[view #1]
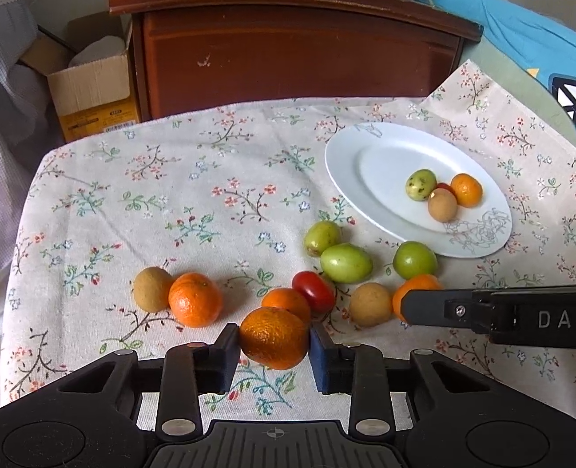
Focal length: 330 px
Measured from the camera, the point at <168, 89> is 32.6 centimetres away.
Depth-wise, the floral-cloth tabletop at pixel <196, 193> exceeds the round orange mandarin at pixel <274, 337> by 14.4 centimetres.
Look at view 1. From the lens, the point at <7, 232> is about 36.9 centimetres away.
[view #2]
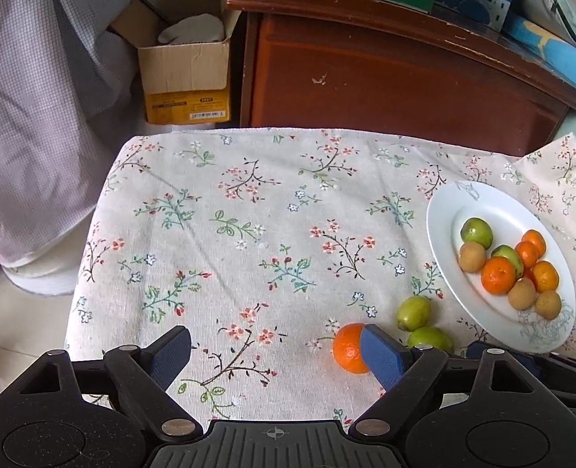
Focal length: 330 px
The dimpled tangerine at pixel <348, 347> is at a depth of 19.1 centimetres.
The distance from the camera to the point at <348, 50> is 28.3 centimetres.
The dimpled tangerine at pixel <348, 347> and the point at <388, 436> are 13.8 centimetres apart.
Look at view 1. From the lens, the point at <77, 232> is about 23.0 centimetres away.
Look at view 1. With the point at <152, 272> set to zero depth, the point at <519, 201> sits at 15.0 centimetres.
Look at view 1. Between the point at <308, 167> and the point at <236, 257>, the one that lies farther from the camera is the point at <308, 167>.
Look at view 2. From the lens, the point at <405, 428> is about 6.1 centimetres away.
